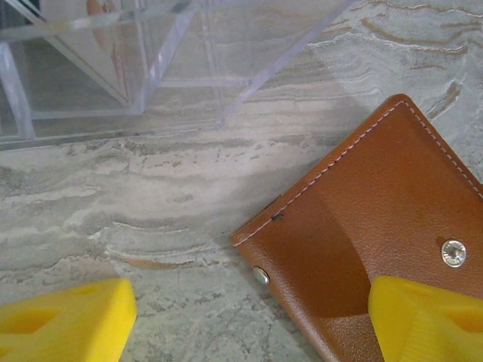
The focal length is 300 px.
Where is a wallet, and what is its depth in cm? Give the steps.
Location: (378, 204)
Endpoints: (292, 317), (468, 170)
Size in pixels = √((468 - 292)² + (317 - 170)²) = 229 px
True size ≈ 7.7 cm
Distance = focal length · true size / size in pixels = 300 · 7.7 / 229 = 10.1 cm
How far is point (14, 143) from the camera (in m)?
0.095
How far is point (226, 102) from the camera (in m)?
0.110
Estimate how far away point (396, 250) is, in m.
0.094
